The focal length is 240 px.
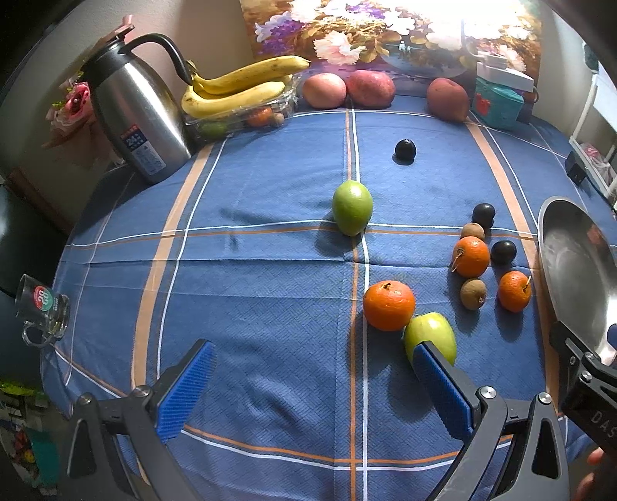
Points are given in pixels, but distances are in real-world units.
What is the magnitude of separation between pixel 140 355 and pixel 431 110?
0.528 metres

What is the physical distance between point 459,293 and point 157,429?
22.3 cm

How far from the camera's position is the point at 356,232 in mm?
204

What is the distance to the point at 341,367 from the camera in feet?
0.562

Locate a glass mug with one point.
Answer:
(42, 308)

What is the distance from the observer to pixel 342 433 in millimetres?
148

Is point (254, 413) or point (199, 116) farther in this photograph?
point (199, 116)

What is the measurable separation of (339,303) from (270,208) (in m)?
0.126

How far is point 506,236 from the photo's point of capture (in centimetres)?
19.2

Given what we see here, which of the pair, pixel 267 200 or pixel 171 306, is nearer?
pixel 171 306

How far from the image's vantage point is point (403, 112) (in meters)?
0.296

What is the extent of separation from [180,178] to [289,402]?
0.337 metres

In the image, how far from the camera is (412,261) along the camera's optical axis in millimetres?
198

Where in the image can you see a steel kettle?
(135, 116)

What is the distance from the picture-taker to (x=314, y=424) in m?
0.154

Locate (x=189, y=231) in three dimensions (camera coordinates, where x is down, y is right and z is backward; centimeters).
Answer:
(-4.7, -14.5, -25.1)

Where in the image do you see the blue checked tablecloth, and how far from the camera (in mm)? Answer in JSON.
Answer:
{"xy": [270, 270], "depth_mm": 214}

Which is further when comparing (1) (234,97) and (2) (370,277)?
(1) (234,97)

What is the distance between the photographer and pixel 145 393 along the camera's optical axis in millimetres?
61

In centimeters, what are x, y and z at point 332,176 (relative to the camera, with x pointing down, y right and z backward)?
(-10.7, 2.4, -25.2)
